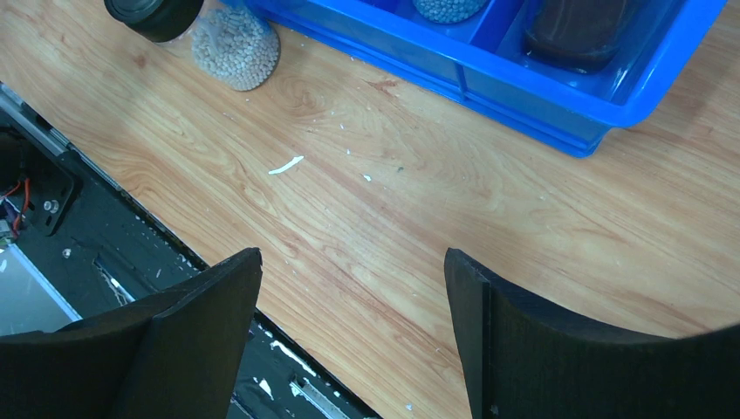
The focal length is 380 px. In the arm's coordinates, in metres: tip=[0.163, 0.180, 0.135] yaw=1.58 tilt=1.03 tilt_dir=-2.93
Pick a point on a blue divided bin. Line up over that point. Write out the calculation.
Blue divided bin: pixel (461, 58)
Where the gripper would land: (416, 257)
Error right in the picture ≈ 0.043 m
Error up in the picture ≈ 0.093 m
Picture right, in the arm's axes = (cos(yaw), sin(yaw)) = (cos(1.58), sin(1.58)) = (-0.009, 1.000)
Picture up, in the arm's axes = (-sin(yaw), cos(yaw)) = (-1.000, -0.009)
Move = error right × picture right + error up × picture up = 0.043 × (-0.009, 1.000) + 0.093 × (-1.000, -0.009) = (-0.093, 0.042) m
Target = tip + move = (0.163, 0.180) + (-0.093, 0.042) = (0.070, 0.222) m
Length of the move = √((-0.093)² + 0.042²) = 0.102 m
Lined up before moving (within 0.02 m)? 0.102 ≥ 0.02, so no
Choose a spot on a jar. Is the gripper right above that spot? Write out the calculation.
Jar: pixel (208, 30)
Where the gripper would land: (416, 257)
Error right in the picture ≈ -0.129 m
Error up in the picture ≈ 0.156 m
Picture right, in the arm's axes = (cos(yaw), sin(yaw)) = (cos(1.58), sin(1.58)) = (-0.009, 1.000)
Picture up, in the arm's axes = (-sin(yaw), cos(yaw)) = (-1.000, -0.009)
Move = error right × picture right + error up × picture up = -0.129 × (-0.009, 1.000) + 0.156 × (-1.000, -0.009) = (-0.155, -0.130) m
Target = tip + move = (0.163, 0.180) + (-0.155, -0.130) = (0.008, 0.050) m
Length of the move = √((-0.155)² + (-0.130)²) = 0.202 m
Lined up (within 0.02 m)? 0.202 ≥ 0.02, so no
